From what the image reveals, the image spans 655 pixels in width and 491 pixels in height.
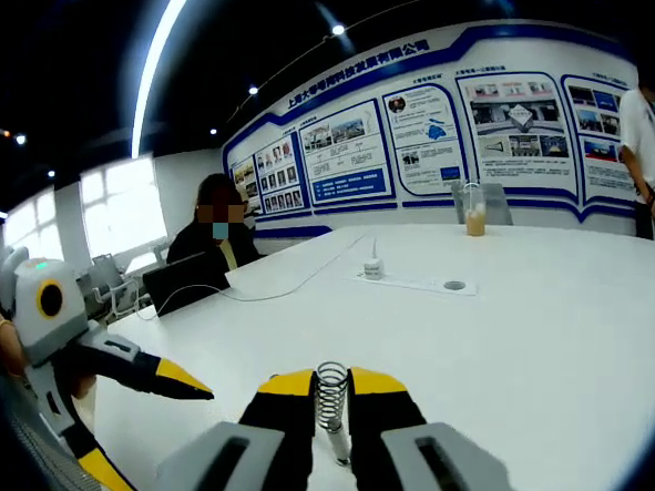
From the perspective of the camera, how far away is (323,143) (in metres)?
2.613

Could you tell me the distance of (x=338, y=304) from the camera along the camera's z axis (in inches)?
15.89

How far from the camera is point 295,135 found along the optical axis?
2.857 m

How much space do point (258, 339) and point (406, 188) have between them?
2.123m

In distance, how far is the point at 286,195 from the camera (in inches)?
131.25

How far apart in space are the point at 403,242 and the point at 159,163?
15.827 feet

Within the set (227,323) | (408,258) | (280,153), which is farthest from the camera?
(280,153)

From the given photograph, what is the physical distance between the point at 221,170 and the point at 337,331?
5.108 meters

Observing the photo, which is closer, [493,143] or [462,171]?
[493,143]

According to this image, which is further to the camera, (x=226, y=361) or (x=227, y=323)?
(x=227, y=323)

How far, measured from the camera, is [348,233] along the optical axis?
102.2 cm

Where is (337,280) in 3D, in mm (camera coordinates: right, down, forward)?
(22, 79, 513)

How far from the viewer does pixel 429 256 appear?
558 millimetres

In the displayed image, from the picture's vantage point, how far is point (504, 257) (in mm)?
444

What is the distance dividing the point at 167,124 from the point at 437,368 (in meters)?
4.717

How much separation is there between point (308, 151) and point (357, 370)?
9.835ft

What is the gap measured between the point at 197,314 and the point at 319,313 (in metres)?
0.295

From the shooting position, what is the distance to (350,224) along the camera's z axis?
9.035 feet

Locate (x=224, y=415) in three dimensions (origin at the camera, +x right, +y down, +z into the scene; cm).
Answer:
(-11.2, 17.8, 18.1)

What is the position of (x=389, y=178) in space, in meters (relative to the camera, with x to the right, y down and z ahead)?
(0.617, -0.673, 2.217)

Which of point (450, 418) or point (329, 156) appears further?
point (329, 156)

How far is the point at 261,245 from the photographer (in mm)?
4281

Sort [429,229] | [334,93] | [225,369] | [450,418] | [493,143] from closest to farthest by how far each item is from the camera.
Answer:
[450,418] → [225,369] → [429,229] → [493,143] → [334,93]
